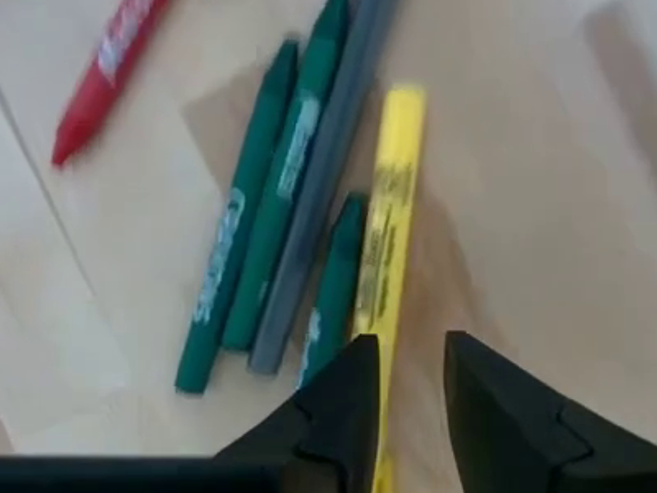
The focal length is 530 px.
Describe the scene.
Several crayon-like sticks lie on a light wood-like surface: three green, one grey and one yellow close together, with a red one apart at the upper left. The black fingers of a gripper reach in from the bottom, near the yellow stick. The picture is slightly blurry.
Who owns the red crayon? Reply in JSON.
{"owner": null, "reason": "The photo can't show who owns it."}
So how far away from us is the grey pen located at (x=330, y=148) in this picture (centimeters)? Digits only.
12.2
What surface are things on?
They are lying on a pale, wood-like surface.
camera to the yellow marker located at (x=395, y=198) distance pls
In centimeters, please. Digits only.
11.7
